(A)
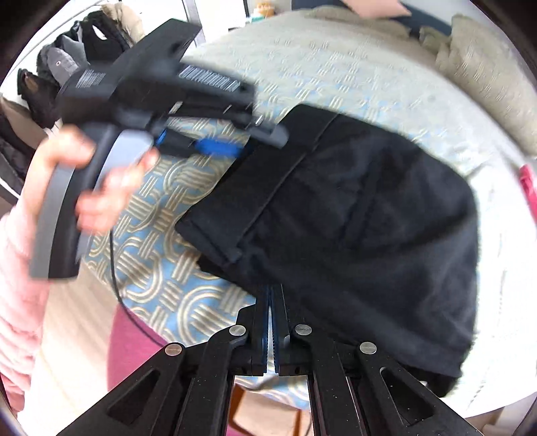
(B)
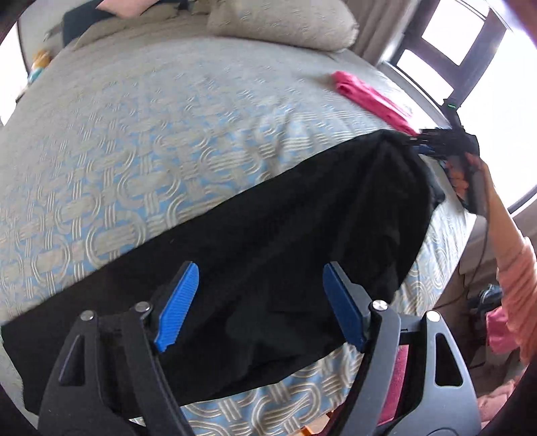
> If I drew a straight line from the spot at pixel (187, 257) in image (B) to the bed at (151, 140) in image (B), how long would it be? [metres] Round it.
0.19 m
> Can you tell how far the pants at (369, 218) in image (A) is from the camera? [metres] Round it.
0.16 m
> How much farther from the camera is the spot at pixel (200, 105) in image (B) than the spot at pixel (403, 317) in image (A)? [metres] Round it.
0.19 m
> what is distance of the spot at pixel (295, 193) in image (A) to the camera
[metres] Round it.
0.17 m
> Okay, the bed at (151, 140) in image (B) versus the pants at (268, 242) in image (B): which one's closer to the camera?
the pants
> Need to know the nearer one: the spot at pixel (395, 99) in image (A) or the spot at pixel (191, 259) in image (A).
the spot at pixel (191, 259) in image (A)
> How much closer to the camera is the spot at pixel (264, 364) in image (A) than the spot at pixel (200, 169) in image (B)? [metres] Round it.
0.19 m
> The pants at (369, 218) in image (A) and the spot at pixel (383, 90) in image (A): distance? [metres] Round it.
0.26 m
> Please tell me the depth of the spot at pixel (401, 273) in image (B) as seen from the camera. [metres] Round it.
0.22 m
